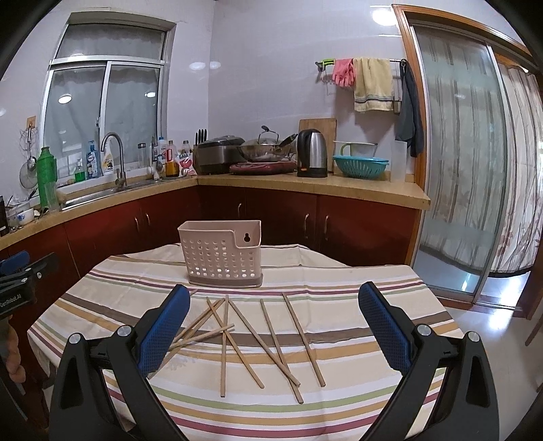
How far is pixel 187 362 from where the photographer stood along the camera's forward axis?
10.48 inches

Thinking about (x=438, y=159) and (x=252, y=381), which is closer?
(x=252, y=381)

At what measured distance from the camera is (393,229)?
0.642 metres

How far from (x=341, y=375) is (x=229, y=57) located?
84.73 inches

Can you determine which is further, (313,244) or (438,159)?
(438,159)

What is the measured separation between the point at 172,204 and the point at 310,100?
1080 millimetres

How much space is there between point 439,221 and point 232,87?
194.0cm

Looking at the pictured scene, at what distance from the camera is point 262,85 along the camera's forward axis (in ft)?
4.325

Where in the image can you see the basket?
(221, 252)

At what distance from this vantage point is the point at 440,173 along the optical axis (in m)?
1.018

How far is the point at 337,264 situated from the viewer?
0.640 metres

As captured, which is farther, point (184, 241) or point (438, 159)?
point (438, 159)

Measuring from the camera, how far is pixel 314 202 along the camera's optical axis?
778mm

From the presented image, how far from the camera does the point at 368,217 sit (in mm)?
684

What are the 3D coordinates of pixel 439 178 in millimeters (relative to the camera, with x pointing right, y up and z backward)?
(1113, 338, -1034)

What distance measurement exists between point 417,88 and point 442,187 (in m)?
0.669

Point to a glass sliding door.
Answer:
(458,169)

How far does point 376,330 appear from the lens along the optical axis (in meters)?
0.083

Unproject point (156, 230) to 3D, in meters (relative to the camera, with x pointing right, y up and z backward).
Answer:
(-0.597, -0.007, -0.949)
